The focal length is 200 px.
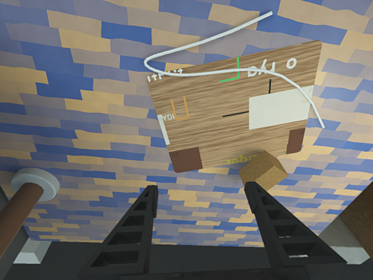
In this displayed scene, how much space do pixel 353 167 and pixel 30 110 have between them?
69.8cm

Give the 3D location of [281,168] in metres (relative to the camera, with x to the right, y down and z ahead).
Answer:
(0.196, 0.059, 0.401)

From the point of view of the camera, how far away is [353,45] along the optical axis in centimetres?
30.8

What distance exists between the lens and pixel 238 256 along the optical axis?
235.6 centimetres

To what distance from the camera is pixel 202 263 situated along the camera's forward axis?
2.42 metres

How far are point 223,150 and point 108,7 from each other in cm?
31.2

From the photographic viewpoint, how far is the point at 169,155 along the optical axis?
1.370ft

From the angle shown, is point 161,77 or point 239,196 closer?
point 161,77

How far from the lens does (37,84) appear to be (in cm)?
31.9

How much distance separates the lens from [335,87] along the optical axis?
0.35 metres

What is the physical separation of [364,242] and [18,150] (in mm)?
2003

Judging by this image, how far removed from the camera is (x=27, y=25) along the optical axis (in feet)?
0.89

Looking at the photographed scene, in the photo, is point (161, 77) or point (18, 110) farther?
point (18, 110)

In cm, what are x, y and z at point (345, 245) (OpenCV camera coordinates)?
(119.0, 78.8, 146.2)

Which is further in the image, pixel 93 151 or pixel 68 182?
pixel 68 182

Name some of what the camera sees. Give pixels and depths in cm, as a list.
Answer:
- box [263, 171]: 39.4 cm

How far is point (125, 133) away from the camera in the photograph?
38.2 centimetres

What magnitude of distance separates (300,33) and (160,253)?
2442 mm
